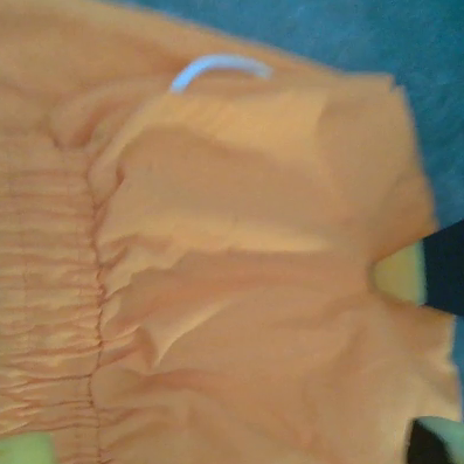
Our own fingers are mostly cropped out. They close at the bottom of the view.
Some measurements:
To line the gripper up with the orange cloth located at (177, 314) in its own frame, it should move 2.3 centimeters left and 3.6 centimeters down.
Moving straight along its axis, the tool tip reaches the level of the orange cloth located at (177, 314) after 11.0 centimeters.
